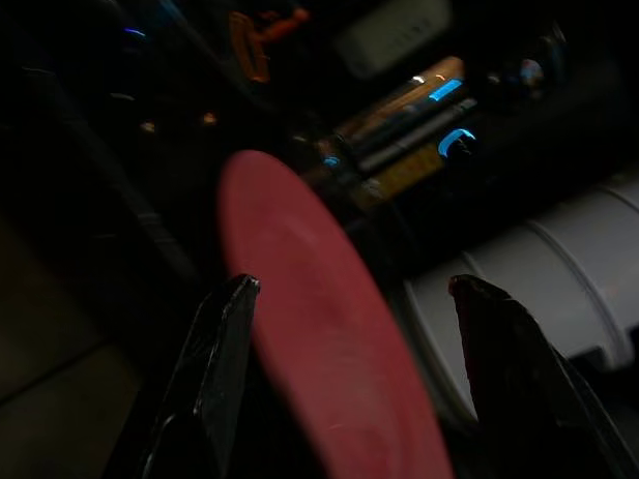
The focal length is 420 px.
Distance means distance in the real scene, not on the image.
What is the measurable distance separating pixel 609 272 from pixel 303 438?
1.632 feet

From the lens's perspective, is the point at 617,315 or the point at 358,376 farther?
the point at 617,315

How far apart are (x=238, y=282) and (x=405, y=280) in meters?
0.536

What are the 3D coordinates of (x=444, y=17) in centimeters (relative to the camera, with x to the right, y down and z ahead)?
(11.7, -20.9, 39.2)

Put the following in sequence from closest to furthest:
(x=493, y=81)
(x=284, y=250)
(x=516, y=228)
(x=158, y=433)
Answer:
(x=158, y=433)
(x=284, y=250)
(x=493, y=81)
(x=516, y=228)

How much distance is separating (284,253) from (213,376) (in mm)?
146

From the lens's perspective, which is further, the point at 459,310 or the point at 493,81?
the point at 493,81

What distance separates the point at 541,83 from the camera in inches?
14.95

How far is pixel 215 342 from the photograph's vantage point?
0.076m

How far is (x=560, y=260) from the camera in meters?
0.512

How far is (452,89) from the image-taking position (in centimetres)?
41.2

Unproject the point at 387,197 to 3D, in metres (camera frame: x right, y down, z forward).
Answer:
(0.098, -0.061, 0.606)

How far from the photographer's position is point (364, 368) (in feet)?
0.759

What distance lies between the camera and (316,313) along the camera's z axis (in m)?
0.214

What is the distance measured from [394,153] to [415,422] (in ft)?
1.014

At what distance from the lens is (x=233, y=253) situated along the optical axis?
5.48 inches

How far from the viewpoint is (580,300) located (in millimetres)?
493
